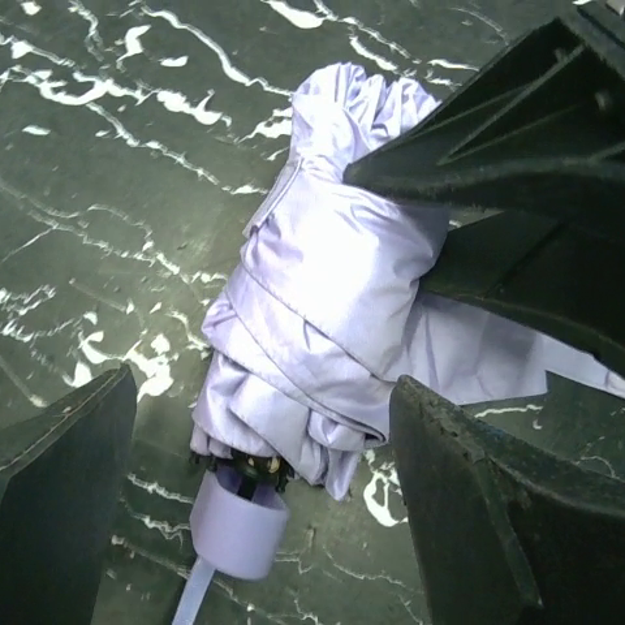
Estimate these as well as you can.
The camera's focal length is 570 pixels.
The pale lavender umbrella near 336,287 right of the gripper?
yes
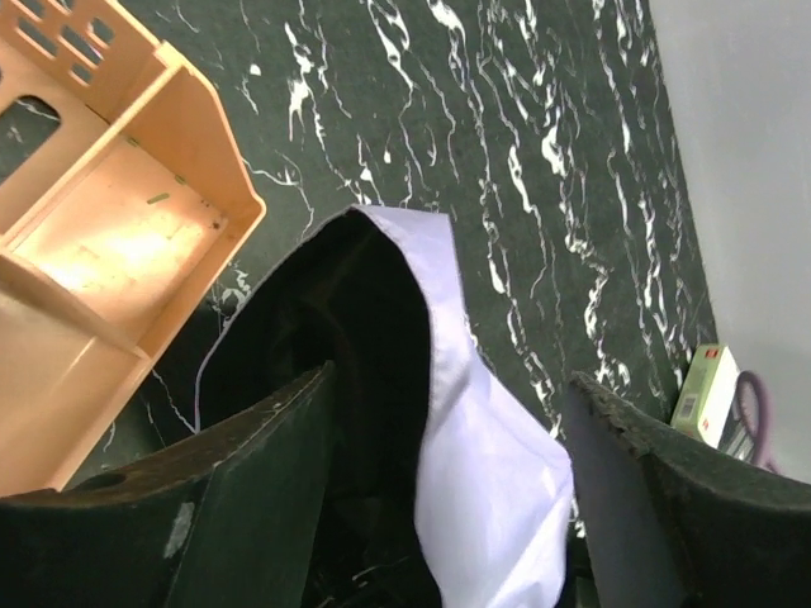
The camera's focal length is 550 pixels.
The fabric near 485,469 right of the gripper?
yes
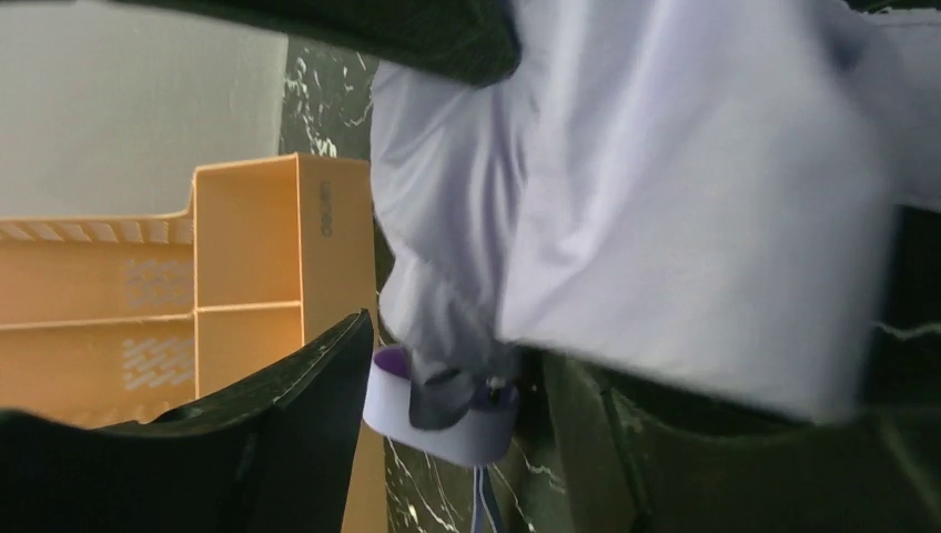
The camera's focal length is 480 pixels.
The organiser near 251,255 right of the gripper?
no
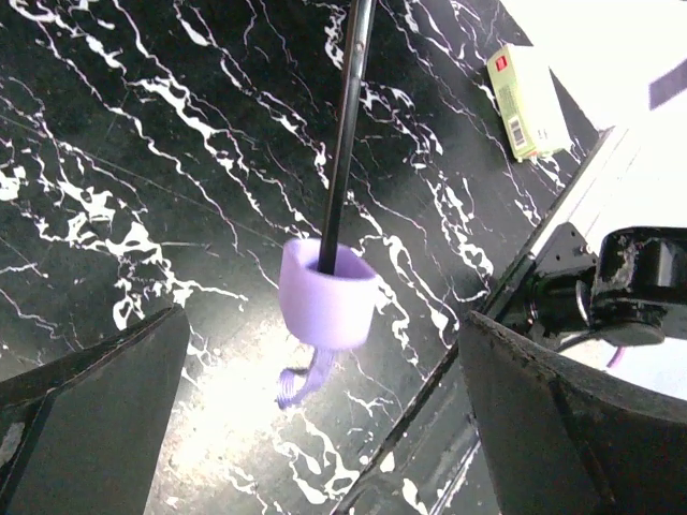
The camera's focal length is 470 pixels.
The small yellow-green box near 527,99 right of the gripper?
yes
